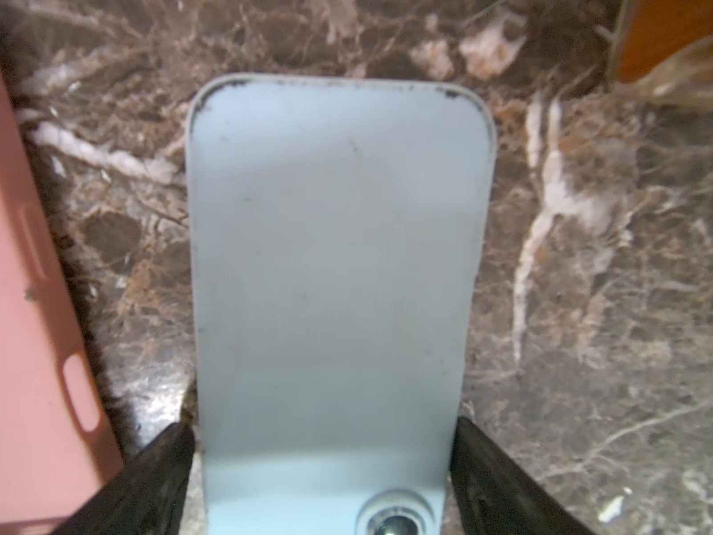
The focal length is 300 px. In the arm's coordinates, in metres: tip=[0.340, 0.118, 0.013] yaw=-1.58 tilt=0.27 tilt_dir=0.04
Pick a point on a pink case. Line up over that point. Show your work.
Pink case: at (6, 452)
Spot straight below the gripper: (317, 435)
Gap right in the image ≈ -0.099 m
Gap up in the image ≈ -0.006 m
Image right, in the arm's axes = (cos(yaw), sin(yaw)) = (cos(-1.58), sin(-1.58)) = (-0.009, -1.000)
Image up, in the arm's axes = (-sin(yaw), cos(yaw)) = (1.000, -0.009)
Move = gap right × image right + gap up × image up = -0.099 × (-0.009, -1.000) + (-0.006) × (1.000, -0.009) = (-0.005, 0.099) m
Target = tip + move = (0.340, 0.118) + (-0.005, 0.099) = (0.335, 0.217) m
Distance to move = √((-0.005)² + 0.099²) = 0.099 m
Lined up already (within 0.02 m)? 0.099 ≥ 0.02, so no
